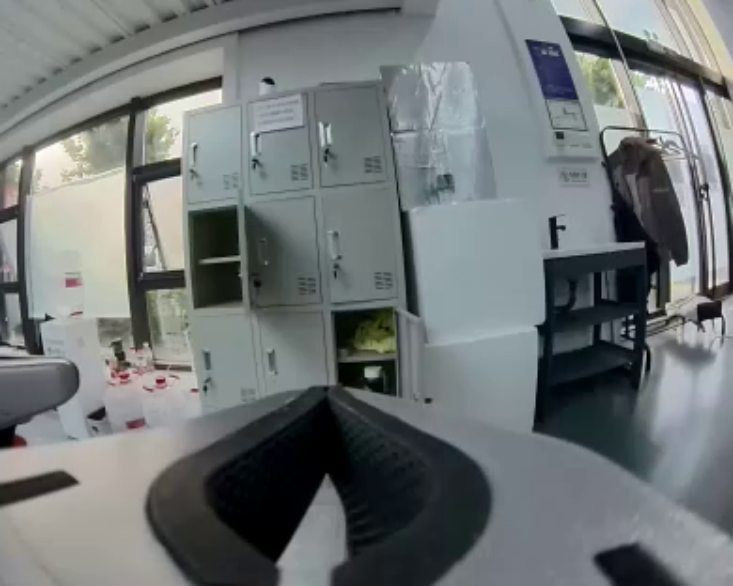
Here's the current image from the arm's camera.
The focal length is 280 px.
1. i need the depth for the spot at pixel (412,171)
approx. 108.0 cm
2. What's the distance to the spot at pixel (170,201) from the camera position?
approx. 174.1 cm
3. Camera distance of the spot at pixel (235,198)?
approx. 102.1 cm
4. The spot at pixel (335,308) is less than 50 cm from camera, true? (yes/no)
no
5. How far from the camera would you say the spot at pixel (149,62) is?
approx. 126.4 cm
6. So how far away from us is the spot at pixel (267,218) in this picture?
approx. 103.6 cm
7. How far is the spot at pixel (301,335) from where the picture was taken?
approx. 109.9 cm
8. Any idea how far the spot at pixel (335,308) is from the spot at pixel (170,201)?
approx. 166.2 cm
